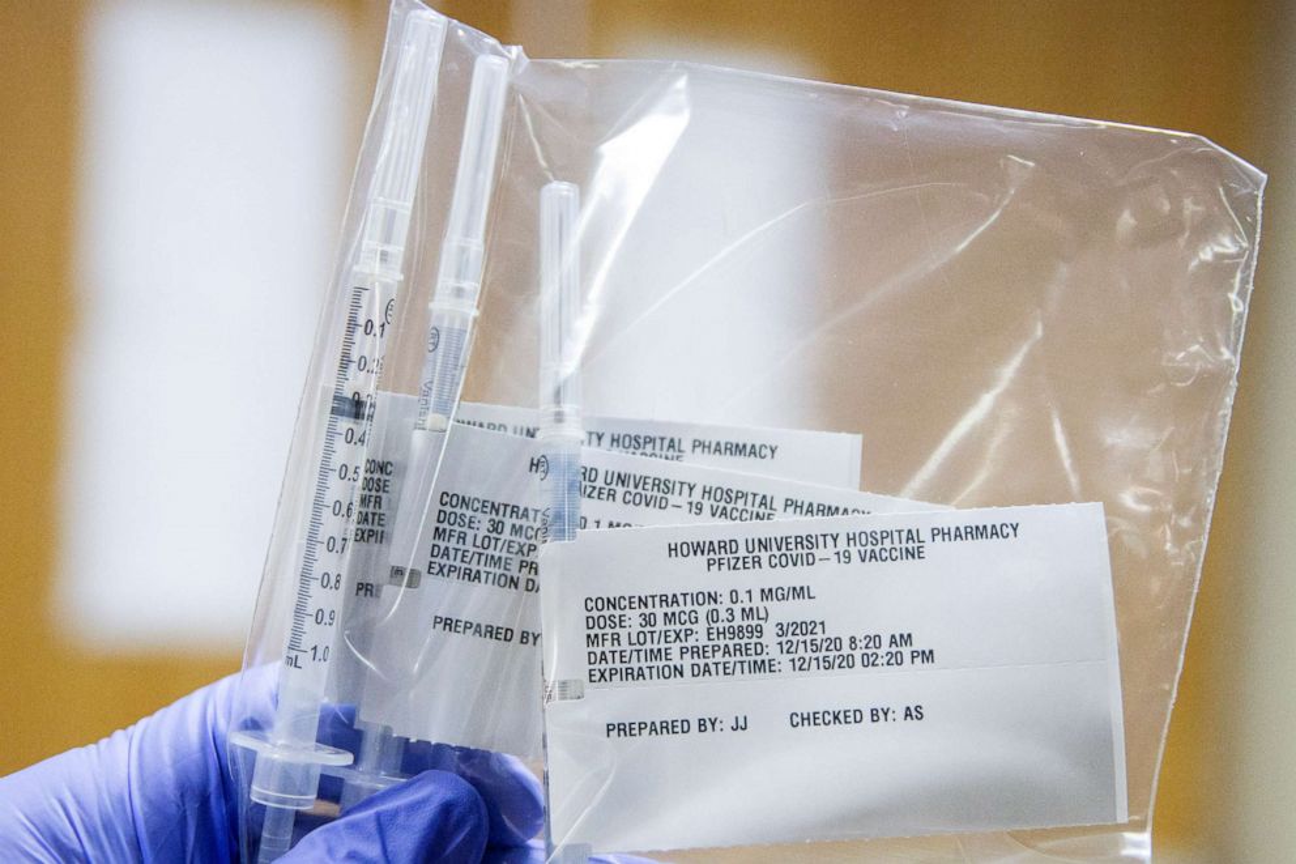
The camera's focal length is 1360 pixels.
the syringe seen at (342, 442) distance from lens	212 mm
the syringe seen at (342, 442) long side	134 mm
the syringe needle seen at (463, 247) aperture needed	7 mm
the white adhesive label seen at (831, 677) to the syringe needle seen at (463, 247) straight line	87 mm
